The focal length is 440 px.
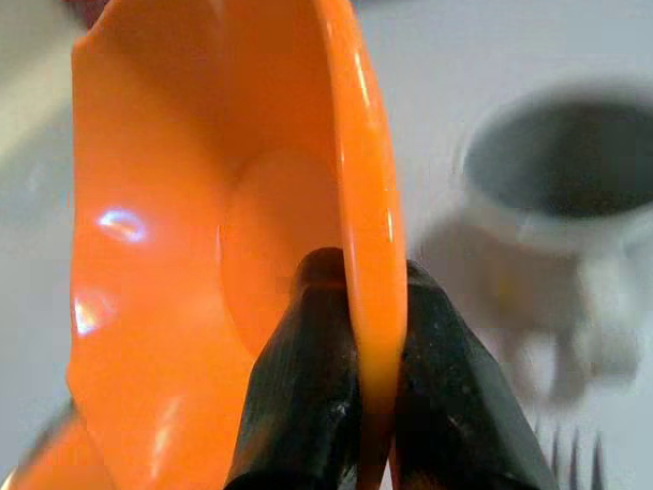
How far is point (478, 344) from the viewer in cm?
6.3

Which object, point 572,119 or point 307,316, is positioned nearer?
point 307,316

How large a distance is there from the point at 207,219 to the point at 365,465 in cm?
14.9

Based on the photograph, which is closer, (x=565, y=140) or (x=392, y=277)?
(x=392, y=277)

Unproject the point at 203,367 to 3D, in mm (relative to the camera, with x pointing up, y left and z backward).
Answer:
(-53, 54, -190)

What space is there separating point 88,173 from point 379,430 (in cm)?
18.7

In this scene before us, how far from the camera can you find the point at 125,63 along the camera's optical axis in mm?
170

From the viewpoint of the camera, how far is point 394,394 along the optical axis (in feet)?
0.20

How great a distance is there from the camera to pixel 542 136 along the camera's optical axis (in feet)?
0.66

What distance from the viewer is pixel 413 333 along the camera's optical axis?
0.200ft

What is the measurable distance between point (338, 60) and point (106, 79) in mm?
151

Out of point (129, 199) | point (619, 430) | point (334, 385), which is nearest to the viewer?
point (334, 385)

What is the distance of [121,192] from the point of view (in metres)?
0.20

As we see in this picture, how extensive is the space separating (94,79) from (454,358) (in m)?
0.18

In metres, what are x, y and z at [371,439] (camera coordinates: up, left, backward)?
(-0.028, -0.007, -0.063)

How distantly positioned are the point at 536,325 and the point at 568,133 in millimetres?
90

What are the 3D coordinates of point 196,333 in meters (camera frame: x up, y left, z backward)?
(-0.040, 0.059, -0.197)

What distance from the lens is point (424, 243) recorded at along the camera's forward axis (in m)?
0.26

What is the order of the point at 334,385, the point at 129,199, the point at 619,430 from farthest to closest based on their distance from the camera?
the point at 129,199 → the point at 619,430 → the point at 334,385

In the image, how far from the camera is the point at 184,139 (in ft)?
0.60

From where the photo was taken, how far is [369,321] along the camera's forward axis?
0.197 feet

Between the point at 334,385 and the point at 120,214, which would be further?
the point at 120,214

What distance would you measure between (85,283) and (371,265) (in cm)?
18.4
